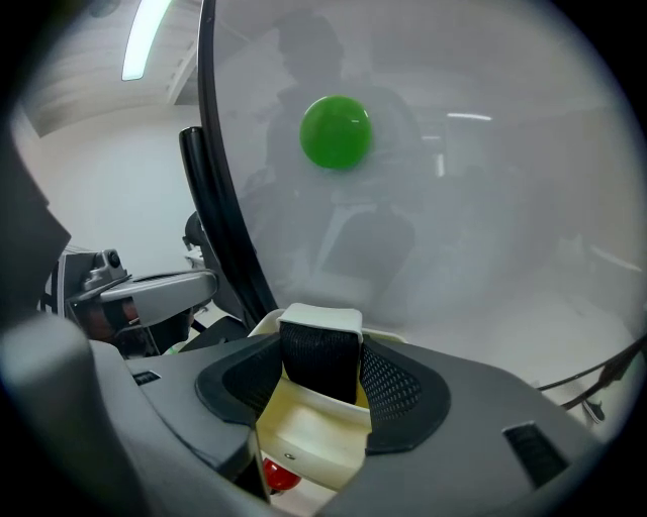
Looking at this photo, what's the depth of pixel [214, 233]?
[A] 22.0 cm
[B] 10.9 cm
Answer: B
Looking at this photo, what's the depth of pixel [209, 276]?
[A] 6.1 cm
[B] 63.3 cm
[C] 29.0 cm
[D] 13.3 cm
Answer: D
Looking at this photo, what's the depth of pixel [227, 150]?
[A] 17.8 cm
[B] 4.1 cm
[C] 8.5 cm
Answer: C
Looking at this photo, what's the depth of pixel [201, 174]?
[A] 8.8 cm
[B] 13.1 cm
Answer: A
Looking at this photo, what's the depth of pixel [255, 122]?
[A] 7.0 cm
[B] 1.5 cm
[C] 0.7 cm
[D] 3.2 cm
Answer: A
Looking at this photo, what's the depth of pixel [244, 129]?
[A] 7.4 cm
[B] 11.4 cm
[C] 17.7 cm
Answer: A
